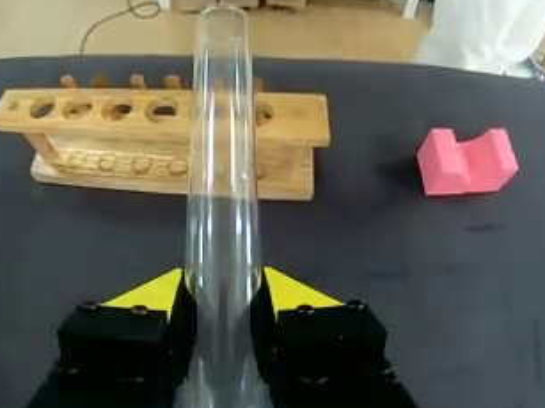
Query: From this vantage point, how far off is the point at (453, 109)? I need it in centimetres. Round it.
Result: It's roughly 34 centimetres from the lens.
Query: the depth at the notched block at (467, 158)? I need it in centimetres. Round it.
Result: Close to 30 centimetres.
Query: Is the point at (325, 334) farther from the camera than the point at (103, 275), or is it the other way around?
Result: It would be the point at (103, 275).
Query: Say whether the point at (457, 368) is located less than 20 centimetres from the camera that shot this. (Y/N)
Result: N
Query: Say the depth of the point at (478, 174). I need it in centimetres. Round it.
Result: Roughly 29 centimetres.
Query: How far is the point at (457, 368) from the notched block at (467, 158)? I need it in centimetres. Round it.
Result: Estimated: 17 centimetres.
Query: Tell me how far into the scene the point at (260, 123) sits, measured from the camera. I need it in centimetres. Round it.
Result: Estimated at 22 centimetres.
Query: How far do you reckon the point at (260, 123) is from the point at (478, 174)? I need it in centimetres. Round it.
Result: Best guess: 20 centimetres.
